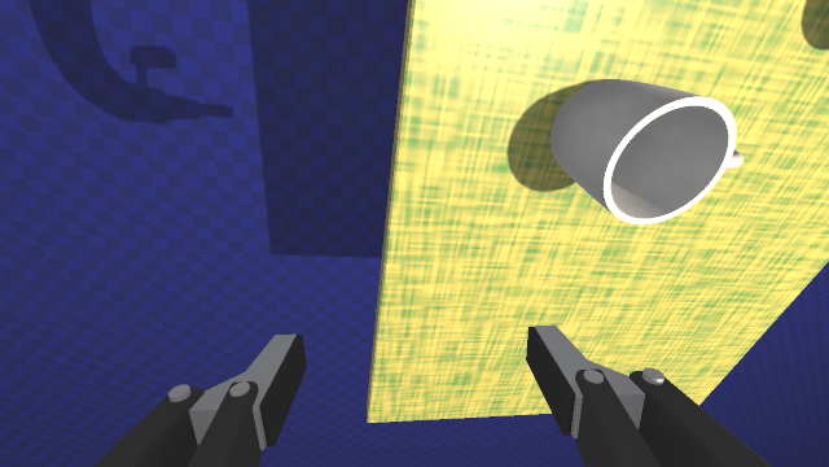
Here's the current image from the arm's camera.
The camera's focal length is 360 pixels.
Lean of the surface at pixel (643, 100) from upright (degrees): 1 deg
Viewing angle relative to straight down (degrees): 33 deg
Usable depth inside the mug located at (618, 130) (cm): 7.9 centimetres
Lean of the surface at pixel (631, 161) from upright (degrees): 5 deg
